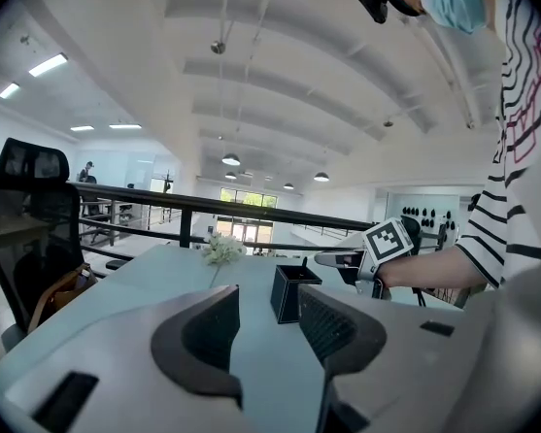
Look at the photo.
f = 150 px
Find the distance between the holder at (290,293) and the camera. Measure in cm. A rough figure will do. About 30 cm
Find the distance between the point at (189,142) and the camera. Measure in cm. A rough figure will do. About 430 cm
Find the distance between the point at (169,102) and the camera. Measure in cm. A rough figure will do. About 240 cm
Find the distance between the point at (312,133) and the camera. Measure in cm. A rough figure will do. About 459 cm
Find the distance between the point at (344,144) and the camera. Measure in cm. A rough figure will do. About 476 cm
Find the distance between the point at (281,80) and the camera. Measure in cm. A rough figure will do. About 264 cm
At what distance from the camera does the point at (253,147) appear in cm? A rough figure will do. About 536 cm
